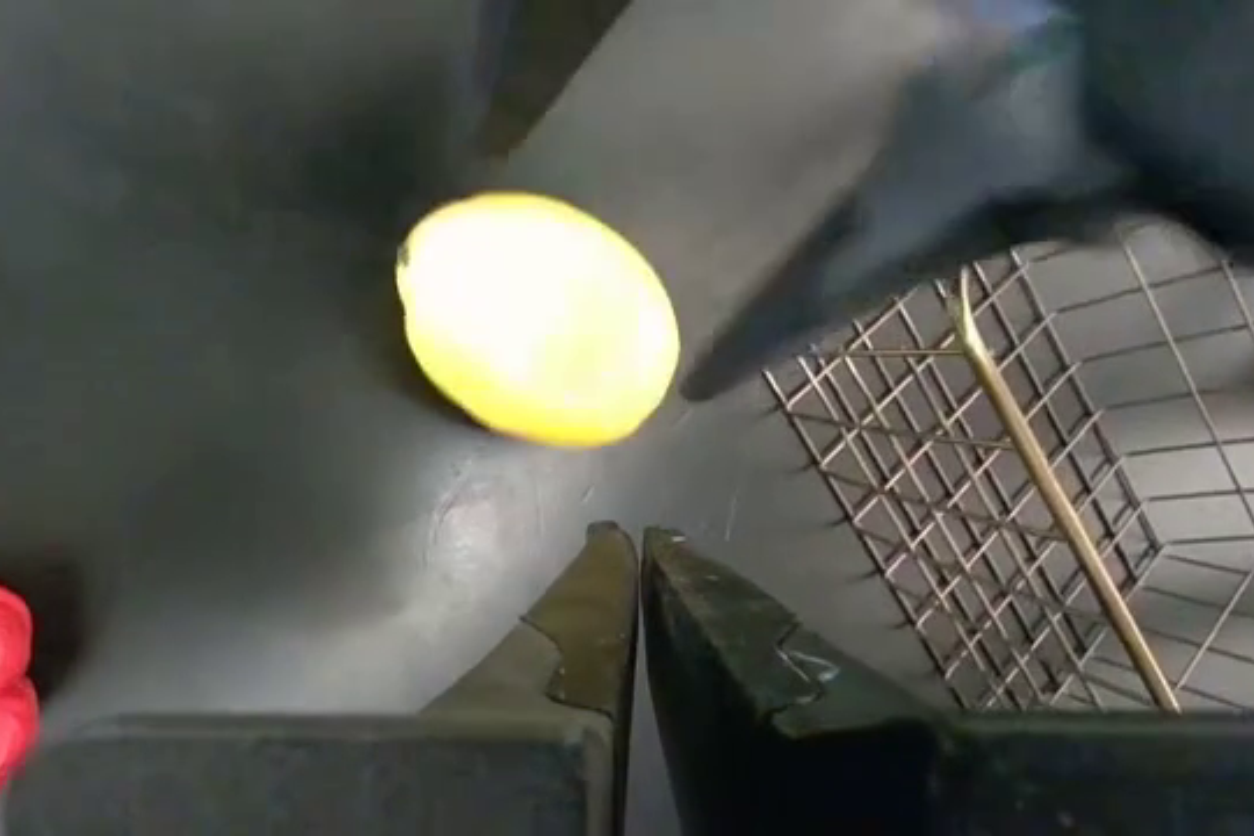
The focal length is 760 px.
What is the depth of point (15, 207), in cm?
19.9
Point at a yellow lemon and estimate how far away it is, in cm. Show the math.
Location: (542, 326)
Edges: (401, 251), (667, 384)
Span in pixels = sqrt((667 - 401)^2 + (384 - 251)^2) = 297 px
Physical span ≈ 8.0 cm
Depth = focal length * physical span / span in pixels = 760 * 8.0 / 297 = 20.5 cm
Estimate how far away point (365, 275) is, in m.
0.235
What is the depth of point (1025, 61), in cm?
10.1
